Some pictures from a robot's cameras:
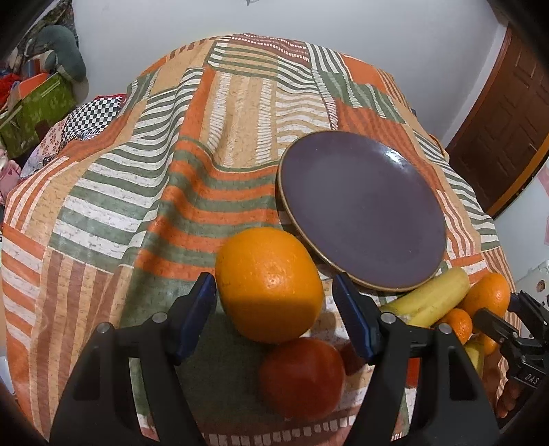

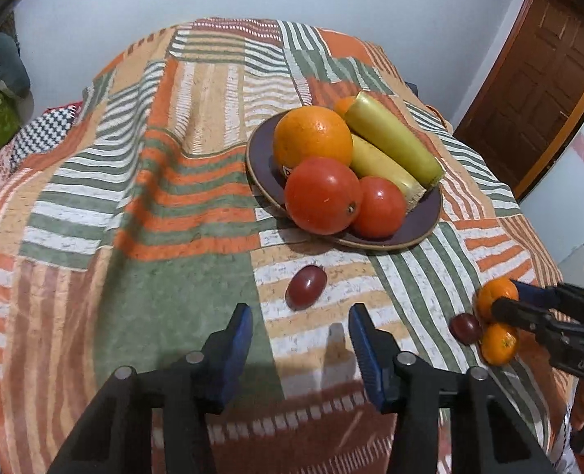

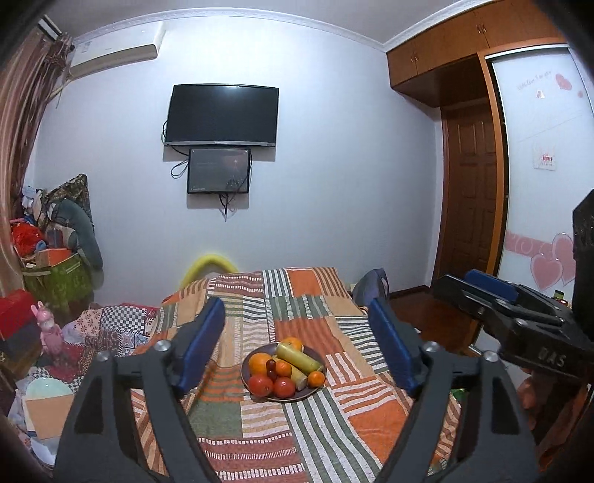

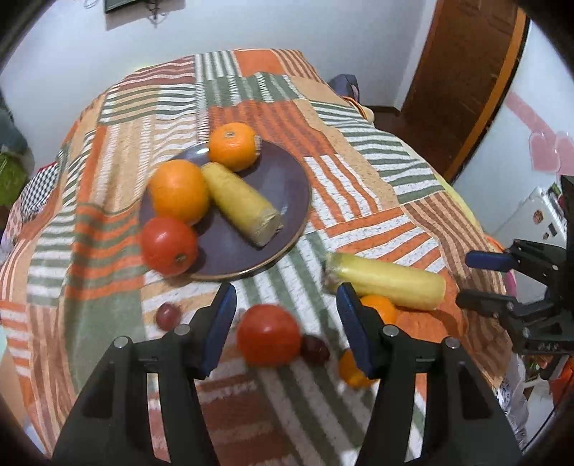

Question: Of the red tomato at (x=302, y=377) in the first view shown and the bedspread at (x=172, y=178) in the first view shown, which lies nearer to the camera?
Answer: The red tomato, by the look of it.

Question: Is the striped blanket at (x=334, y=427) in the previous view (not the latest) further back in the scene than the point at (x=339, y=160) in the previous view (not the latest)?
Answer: No.

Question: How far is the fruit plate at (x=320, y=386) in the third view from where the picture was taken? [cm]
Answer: Close to 41.2 centimeters.

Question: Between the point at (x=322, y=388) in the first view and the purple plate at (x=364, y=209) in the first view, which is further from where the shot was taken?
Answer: The purple plate at (x=364, y=209) in the first view is the farther one.

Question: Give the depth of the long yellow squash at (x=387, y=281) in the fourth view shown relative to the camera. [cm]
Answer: Roughly 15.4 centimeters from the viewpoint.

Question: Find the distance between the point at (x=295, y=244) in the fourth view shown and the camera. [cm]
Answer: Its depth is about 20.5 centimeters.

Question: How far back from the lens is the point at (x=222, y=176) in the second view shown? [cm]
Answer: 20.2 centimeters.

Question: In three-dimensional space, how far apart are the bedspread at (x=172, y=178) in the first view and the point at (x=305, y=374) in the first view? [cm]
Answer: About 14.8 centimeters, straight-line.

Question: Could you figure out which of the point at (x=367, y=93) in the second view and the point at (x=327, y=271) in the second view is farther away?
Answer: The point at (x=367, y=93) in the second view is deeper.

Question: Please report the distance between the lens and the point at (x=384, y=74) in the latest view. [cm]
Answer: Around 141.4 centimeters.

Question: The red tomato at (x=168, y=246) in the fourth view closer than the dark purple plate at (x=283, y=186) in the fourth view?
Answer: Yes.

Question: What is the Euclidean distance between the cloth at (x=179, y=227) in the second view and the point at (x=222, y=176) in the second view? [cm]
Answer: ~5.9 centimeters

